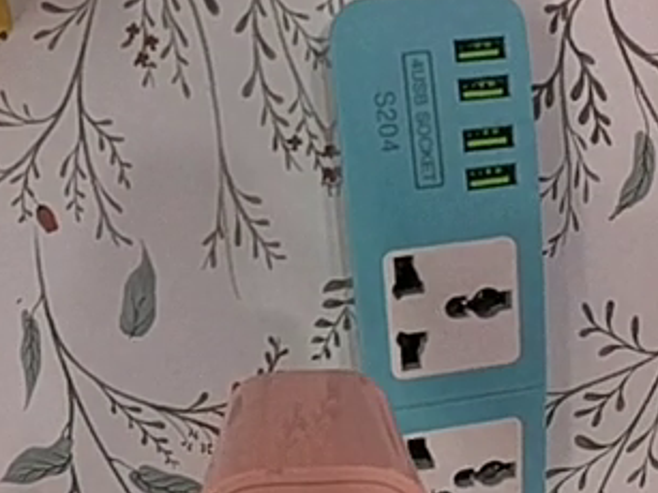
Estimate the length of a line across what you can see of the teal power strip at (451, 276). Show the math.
Real size ≈ 4.8 cm
Opposite edges: (354, 283), (540, 270)
Size in the image = √((540 − 354)² + (283 − 270)²) = 186 px
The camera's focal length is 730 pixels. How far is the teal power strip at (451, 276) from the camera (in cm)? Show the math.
Depth = focal length × real size ÷ size in the image = 730 × 4.8 ÷ 186 = 18.8 cm
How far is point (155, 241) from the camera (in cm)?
20.3
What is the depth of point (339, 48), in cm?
17.2
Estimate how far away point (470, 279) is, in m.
0.177
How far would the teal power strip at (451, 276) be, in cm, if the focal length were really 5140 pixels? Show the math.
Depth = focal length × real size ÷ size in the image = 5140 × 4.8 ÷ 186 = 132.6 cm
